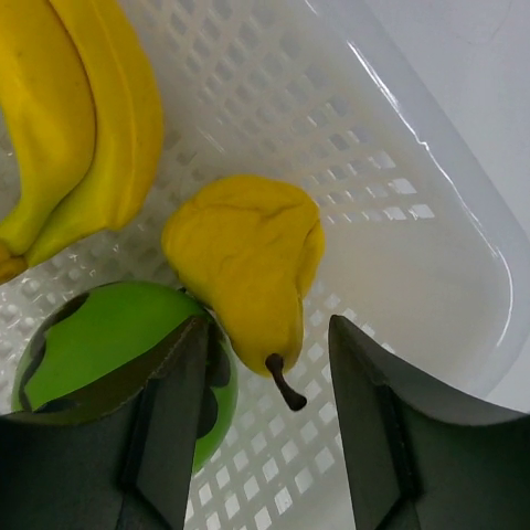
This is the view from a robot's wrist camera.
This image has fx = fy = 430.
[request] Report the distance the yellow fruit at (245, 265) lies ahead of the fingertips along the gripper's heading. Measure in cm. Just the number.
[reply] 1.5
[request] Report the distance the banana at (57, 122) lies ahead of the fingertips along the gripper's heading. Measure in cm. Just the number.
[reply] 3.3
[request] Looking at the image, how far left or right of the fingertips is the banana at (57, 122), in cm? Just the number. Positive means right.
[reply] -6.1
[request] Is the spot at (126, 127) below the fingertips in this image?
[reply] no
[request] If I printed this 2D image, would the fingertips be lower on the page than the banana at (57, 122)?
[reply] yes
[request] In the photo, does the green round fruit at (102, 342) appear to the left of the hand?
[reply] yes
